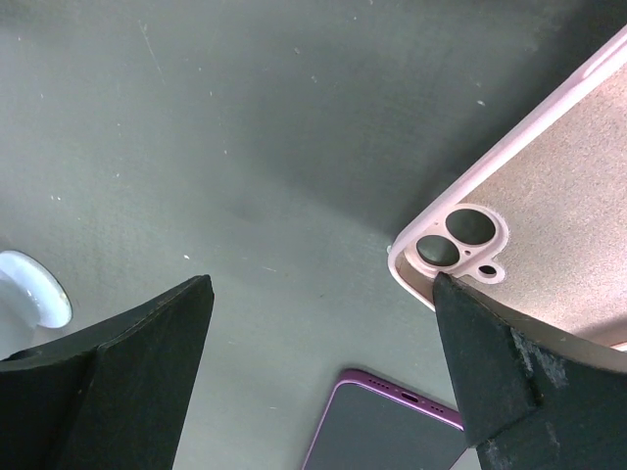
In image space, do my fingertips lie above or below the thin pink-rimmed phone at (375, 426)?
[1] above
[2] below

[1] above

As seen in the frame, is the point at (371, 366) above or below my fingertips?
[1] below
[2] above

[1] below

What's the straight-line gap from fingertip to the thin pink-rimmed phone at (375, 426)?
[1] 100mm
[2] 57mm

[1] 100mm

